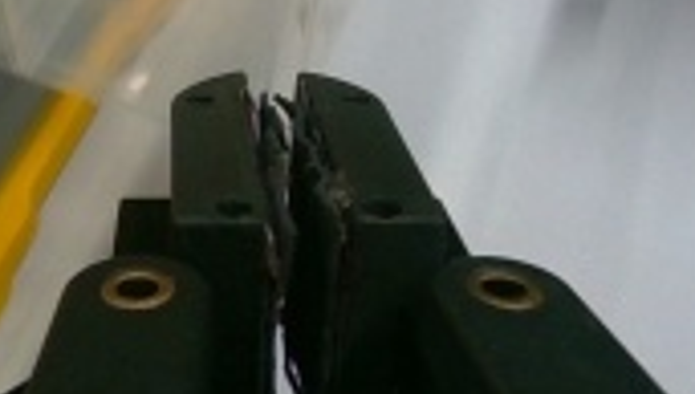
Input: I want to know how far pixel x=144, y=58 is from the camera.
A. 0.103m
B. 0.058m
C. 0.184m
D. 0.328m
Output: C. 0.184m
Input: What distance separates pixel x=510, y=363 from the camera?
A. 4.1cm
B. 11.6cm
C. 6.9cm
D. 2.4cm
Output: C. 6.9cm
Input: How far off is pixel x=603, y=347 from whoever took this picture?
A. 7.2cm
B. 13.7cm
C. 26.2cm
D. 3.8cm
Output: A. 7.2cm
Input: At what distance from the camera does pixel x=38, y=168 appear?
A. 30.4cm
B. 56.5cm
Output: A. 30.4cm
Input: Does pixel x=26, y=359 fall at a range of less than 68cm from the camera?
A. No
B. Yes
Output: B. Yes
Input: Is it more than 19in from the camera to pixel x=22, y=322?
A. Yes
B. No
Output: B. No
